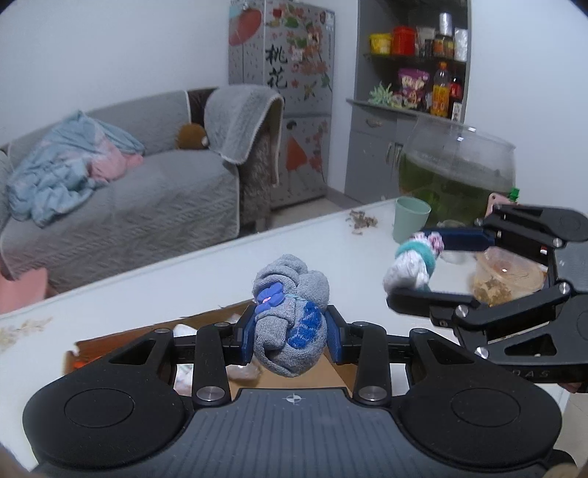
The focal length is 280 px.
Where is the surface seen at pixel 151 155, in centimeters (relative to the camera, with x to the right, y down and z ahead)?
(-79.6, -52.5, 132.6)

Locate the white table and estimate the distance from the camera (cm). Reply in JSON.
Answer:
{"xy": [184, 287], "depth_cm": 41.4}

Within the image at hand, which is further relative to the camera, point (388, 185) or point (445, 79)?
point (388, 185)

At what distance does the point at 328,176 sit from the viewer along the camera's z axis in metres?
1.764

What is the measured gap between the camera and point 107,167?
101.4 cm

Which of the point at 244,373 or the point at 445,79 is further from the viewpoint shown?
the point at 445,79

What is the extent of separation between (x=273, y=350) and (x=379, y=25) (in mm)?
1712

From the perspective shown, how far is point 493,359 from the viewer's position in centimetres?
8.6

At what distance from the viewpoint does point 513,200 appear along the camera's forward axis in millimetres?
389

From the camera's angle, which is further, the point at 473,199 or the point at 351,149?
the point at 351,149

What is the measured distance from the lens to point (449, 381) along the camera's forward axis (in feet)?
0.191

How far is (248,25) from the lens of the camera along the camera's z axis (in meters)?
1.131

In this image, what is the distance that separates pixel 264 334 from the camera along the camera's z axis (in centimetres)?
11.9

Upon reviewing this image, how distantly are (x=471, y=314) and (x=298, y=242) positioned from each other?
17.05 inches

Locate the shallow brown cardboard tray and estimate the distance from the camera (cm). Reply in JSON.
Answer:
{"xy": [323, 371], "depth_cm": 29.6}

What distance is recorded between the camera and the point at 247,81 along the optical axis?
133.7cm

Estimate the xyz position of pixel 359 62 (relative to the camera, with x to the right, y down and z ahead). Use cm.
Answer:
(36.7, -103.3, 122.9)

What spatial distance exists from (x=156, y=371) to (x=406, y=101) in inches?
56.53

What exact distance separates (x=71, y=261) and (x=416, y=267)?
1.183m

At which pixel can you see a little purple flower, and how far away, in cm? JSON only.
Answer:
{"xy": [275, 296], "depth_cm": 13.5}
